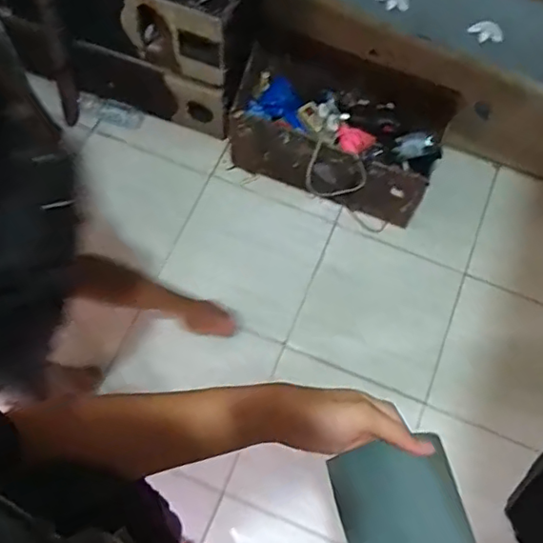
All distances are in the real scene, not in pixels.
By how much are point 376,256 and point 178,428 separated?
1305 mm

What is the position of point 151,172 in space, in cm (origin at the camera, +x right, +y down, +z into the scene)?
(-37.8, -31.2, 183.7)

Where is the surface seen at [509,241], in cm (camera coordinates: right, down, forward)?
(72.8, -9.2, 177.8)

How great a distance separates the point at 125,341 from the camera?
5.339 feet

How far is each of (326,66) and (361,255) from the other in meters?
0.57

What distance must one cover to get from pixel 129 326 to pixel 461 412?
93.2 centimetres

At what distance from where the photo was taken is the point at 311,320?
5.371 feet

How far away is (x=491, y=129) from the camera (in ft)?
5.40

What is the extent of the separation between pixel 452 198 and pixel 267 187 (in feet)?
1.84

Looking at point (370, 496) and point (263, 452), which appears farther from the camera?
point (263, 452)

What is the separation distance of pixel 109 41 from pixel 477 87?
1.03 meters

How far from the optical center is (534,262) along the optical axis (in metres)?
1.82

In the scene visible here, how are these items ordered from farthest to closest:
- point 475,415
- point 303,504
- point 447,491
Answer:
point 475,415
point 303,504
point 447,491

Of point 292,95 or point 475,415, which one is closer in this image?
point 475,415

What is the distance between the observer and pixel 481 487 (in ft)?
4.28

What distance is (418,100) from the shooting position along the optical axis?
1699 mm

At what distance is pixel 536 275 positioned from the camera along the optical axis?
71.97 inches

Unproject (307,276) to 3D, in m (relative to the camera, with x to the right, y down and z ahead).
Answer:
(0.103, 0.015, 1.682)

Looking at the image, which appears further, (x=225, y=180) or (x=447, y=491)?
(x=225, y=180)

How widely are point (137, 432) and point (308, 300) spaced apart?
1.20 meters

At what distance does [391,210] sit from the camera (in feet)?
5.45

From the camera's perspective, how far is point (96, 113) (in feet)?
6.17

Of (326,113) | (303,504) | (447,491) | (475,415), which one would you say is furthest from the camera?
(326,113)
